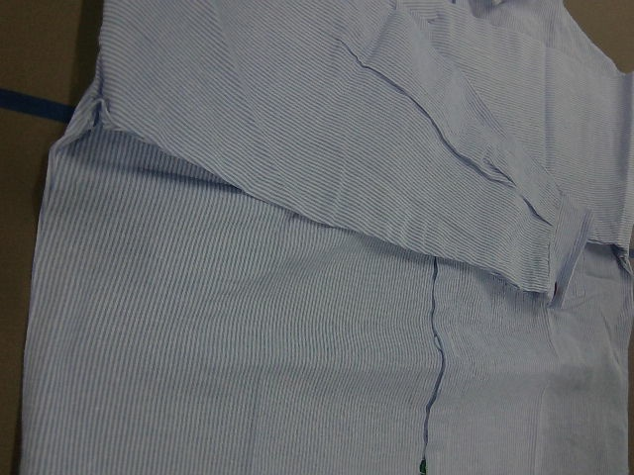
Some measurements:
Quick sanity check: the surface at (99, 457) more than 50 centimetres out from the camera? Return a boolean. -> False
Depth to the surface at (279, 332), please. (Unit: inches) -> 11.1 inches.
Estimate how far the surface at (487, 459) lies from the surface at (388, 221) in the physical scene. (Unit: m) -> 0.205 metres.
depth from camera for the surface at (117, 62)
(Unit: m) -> 0.252 metres.
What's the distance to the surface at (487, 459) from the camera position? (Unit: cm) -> 35.8 centimetres.
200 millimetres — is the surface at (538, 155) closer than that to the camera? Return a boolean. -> False
